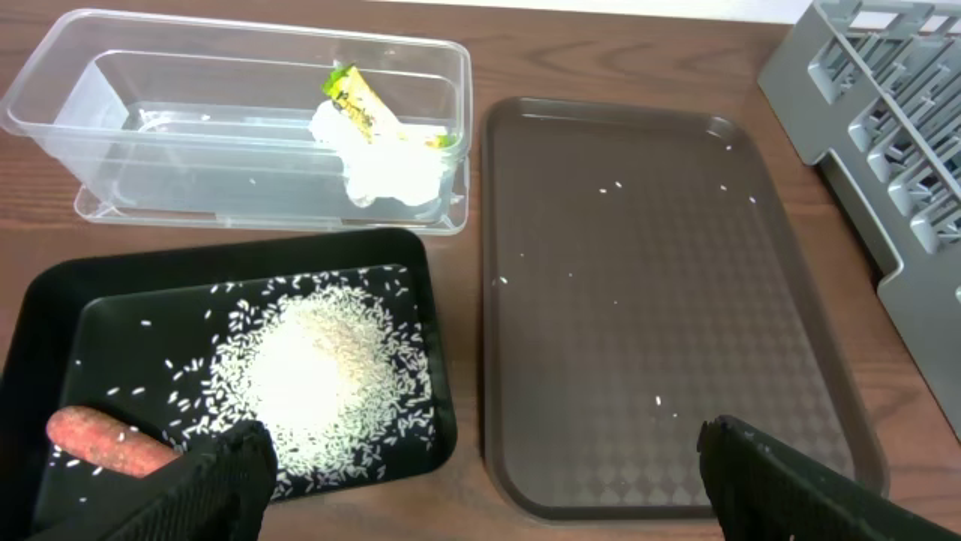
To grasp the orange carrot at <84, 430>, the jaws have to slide left.
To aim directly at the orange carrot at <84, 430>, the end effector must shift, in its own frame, down.
